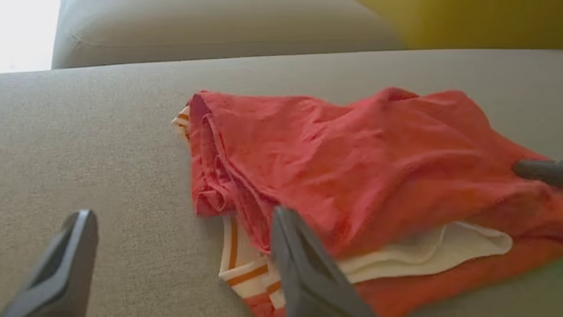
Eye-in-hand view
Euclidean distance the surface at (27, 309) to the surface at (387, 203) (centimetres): 18.8
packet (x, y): can't see any packet
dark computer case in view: no
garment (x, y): (373, 164)
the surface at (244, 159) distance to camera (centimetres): 25.5
